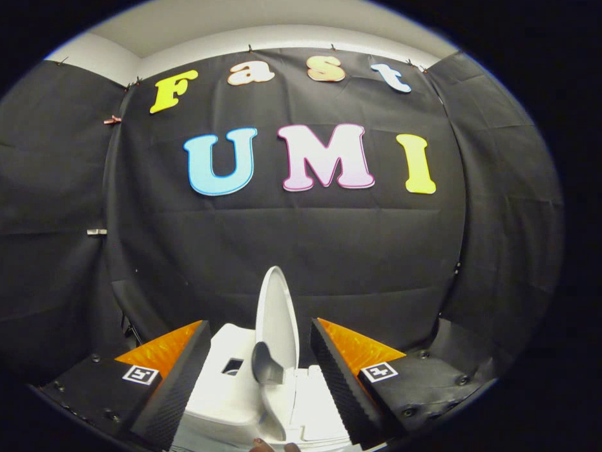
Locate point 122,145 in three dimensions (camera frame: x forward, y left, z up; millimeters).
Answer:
(776, 947, 548)

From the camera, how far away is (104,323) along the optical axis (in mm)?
626

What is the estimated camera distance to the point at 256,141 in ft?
2.628

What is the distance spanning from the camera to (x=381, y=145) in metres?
0.823

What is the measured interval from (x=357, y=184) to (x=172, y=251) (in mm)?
836

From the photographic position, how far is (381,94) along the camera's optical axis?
0.852m

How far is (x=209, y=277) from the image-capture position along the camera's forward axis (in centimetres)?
79.2

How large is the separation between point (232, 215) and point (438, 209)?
91.8 centimetres

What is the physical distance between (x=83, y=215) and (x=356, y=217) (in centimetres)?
124.3

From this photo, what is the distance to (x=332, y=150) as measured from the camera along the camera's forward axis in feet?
2.650

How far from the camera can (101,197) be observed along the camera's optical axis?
0.723 meters

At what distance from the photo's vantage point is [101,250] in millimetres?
706

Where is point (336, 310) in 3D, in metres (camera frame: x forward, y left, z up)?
(0.793, -0.159, -0.388)

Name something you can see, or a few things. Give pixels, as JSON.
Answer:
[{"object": "black cloth wall", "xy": [37, 222]}, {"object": "toilet lid", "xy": [277, 319]}]

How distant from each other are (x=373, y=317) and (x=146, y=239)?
1.103 metres
